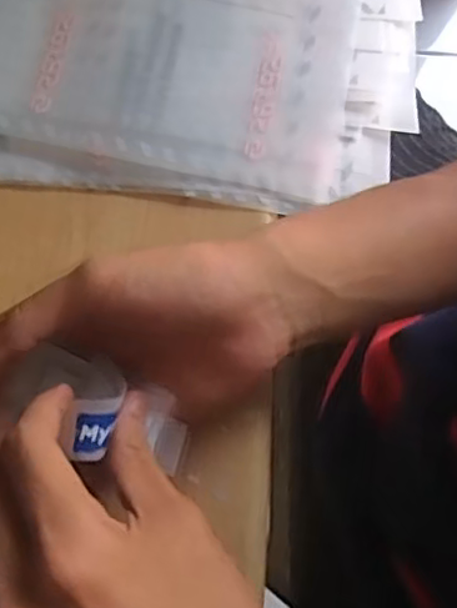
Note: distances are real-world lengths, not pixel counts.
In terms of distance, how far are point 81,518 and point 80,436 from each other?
0.147ft

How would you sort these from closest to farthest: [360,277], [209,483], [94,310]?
[94,310] → [360,277] → [209,483]

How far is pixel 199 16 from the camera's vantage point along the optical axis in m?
0.351

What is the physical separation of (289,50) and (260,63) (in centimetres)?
1.7

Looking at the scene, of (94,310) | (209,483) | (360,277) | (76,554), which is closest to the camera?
(76,554)

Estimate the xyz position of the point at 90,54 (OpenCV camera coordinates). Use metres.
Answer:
(-0.070, -0.127, 0.345)

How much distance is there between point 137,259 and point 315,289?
0.071 meters

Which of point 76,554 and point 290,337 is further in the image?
point 290,337

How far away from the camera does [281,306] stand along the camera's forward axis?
28.4 centimetres

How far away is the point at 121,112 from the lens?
0.340 metres

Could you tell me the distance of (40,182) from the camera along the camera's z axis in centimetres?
34.3

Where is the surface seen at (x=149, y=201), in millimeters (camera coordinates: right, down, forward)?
(-39, -50, 345)

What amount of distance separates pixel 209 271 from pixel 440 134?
37.7 cm

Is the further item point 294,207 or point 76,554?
point 294,207

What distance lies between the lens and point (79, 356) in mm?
302

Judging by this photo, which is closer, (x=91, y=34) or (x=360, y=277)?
(x=360, y=277)

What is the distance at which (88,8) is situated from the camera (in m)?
0.349

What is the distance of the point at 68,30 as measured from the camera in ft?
1.139

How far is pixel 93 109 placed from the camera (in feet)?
1.114

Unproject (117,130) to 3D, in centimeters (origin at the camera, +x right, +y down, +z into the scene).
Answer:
(-5.4, -8.5, 33.8)

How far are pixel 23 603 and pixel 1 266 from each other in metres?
0.170

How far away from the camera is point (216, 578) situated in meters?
0.241

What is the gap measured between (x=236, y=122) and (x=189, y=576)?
0.672ft
